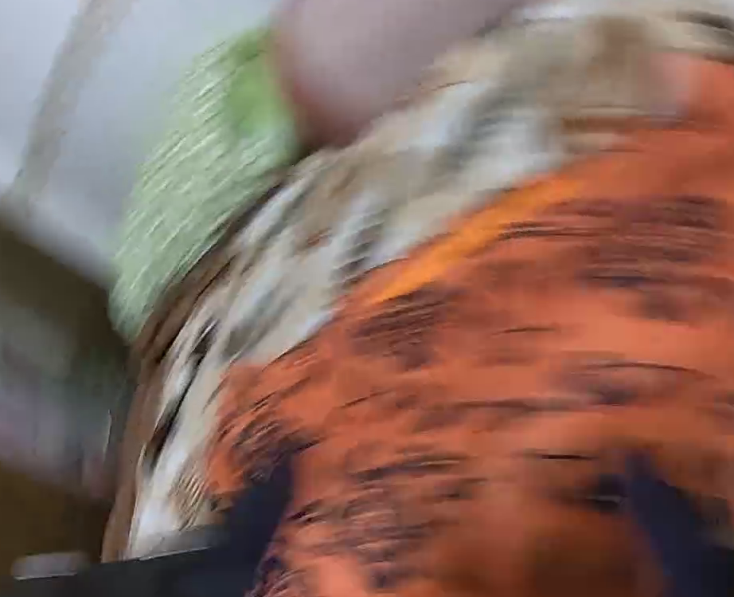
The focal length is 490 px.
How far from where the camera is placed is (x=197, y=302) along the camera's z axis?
31.38 inches

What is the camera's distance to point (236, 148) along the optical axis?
709 mm

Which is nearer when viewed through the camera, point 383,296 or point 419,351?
point 419,351

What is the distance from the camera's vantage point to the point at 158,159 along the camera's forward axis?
79.6 cm

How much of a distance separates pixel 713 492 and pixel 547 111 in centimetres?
33.0

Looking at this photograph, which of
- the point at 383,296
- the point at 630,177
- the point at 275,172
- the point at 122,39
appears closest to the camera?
the point at 630,177

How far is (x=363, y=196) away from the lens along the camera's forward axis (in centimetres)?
54.7

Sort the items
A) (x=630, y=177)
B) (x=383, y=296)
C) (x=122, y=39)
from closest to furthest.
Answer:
(x=630, y=177)
(x=383, y=296)
(x=122, y=39)

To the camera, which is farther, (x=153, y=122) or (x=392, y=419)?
(x=153, y=122)

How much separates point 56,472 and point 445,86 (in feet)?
3.75

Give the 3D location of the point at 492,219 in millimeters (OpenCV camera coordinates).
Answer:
(86, -55, 329)

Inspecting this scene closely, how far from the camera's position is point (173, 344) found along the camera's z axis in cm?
82.3

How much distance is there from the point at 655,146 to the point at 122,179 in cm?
125.4

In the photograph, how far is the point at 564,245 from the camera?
26.3cm

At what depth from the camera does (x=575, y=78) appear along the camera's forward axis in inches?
14.25

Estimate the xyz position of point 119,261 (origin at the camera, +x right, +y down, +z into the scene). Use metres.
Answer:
(-0.498, -0.072, 0.886)

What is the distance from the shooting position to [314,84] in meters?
0.69

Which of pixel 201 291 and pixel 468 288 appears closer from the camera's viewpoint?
pixel 468 288

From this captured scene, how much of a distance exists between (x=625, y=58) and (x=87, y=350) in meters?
1.31

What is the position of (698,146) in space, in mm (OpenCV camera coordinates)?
(176, -86, 212)

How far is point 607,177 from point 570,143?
0.08 metres

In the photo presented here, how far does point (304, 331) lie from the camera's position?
1.595ft

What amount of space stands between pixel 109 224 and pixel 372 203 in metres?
1.07
